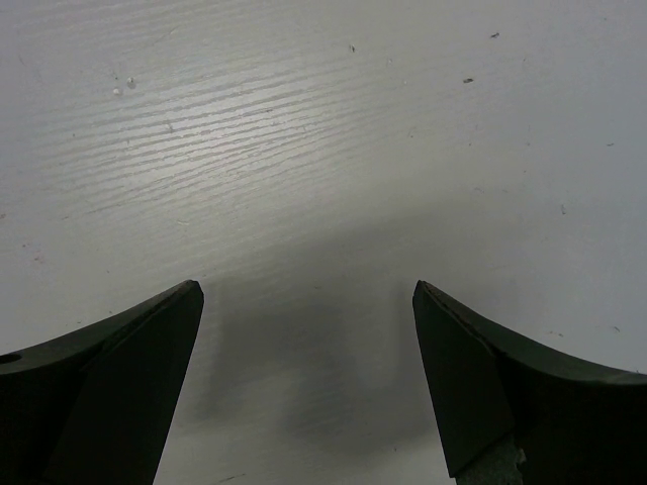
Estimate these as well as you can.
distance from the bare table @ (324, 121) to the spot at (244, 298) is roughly 0.082 m
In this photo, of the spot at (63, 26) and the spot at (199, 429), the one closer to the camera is the spot at (63, 26).
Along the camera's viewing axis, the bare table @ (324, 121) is 0.164 m out.
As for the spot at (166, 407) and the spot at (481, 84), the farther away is the spot at (481, 84).
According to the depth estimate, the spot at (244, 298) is 0.171 m from the camera.
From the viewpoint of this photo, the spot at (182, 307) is 0.129 m away.
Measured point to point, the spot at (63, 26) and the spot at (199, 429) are 0.174 m apart.
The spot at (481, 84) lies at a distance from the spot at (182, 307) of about 0.150 m.
